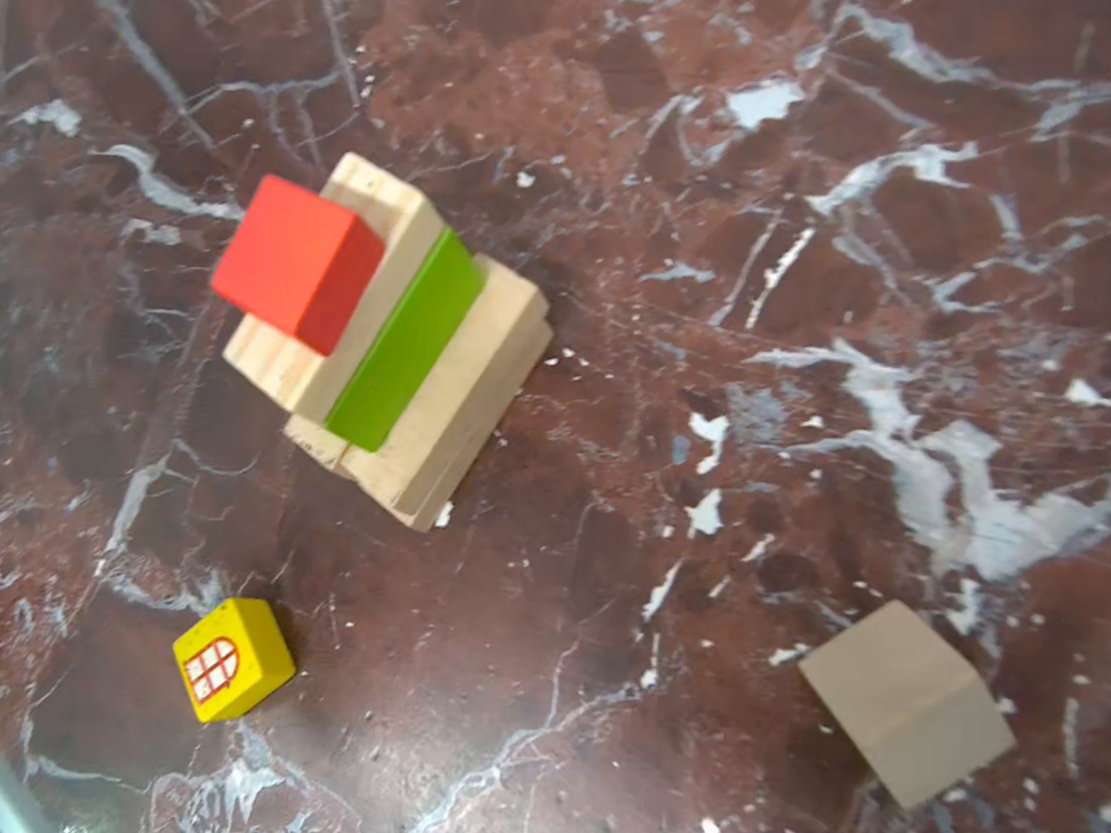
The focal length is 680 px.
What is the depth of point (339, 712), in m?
0.228
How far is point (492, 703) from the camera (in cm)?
21.0
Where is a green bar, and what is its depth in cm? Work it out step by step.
Position in the image: (436, 300)
Opposite edges: (348, 441), (467, 252)
Span in the image = √((467 - 348)² + (441 - 252)²) = 223 px
Actual span ≈ 6.0 cm
Distance from the camera = focal length × actual span / span in the image = 680 × 6.0 / 223 = 18.3 cm
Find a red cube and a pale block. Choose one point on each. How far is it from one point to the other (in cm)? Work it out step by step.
Red cube: at (296, 267), depth ≈ 15.4 cm
Pale block: at (909, 699), depth ≈ 15.5 cm
Gap in the image plane ≈ 16.8 cm
Depth gap = 15.5 - 15.4 = 0.1 cm
Straight-line distance = √(gap in the image plane² + depth gap²) = √(16.8² + 0.1²) = 16.8 cm
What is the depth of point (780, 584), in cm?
18.6
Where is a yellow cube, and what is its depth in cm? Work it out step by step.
Position in the image: (230, 653)
Opposite edges: (184, 679), (281, 637)
Span in the image = √((281 - 184)² + (679 - 637)²) = 106 px
Actual span ≈ 3.4 cm
Distance from the camera = focal length × actual span / span in the image = 680 × 3.4 / 106 = 21.8 cm
